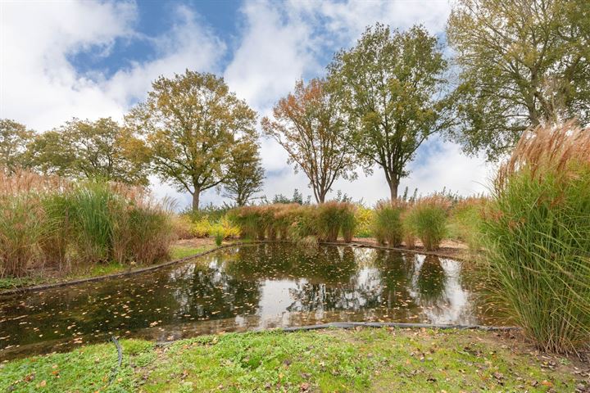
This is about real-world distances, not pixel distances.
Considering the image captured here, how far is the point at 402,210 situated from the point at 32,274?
10328 mm

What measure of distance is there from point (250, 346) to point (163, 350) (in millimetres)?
924

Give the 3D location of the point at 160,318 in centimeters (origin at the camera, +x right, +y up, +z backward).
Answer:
(-191, -174, -429)

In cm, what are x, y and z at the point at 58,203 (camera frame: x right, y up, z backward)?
(-533, -16, -680)

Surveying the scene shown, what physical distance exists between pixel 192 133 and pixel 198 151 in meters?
1.49

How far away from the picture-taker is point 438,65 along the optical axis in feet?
59.6

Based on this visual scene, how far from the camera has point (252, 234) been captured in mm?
14125

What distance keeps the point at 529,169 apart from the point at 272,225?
1147 centimetres

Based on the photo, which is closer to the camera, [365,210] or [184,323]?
[184,323]

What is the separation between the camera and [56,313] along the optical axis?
15.0ft

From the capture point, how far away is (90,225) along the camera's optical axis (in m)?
6.89

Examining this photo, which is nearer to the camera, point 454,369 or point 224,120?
point 454,369

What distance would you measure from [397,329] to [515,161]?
7.28 ft

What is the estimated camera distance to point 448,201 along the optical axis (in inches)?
367

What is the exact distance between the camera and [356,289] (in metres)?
5.73

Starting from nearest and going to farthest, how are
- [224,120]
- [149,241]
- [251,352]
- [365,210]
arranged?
[251,352] → [149,241] → [365,210] → [224,120]

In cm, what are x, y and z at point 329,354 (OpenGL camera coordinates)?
(31, -143, -272)

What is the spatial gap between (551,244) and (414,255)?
6.96 meters

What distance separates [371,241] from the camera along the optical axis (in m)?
12.9

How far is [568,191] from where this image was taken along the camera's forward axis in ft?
8.65

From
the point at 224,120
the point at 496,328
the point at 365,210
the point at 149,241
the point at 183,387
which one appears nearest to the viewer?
the point at 183,387

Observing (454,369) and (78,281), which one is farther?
(78,281)

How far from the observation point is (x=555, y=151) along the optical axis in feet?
8.91
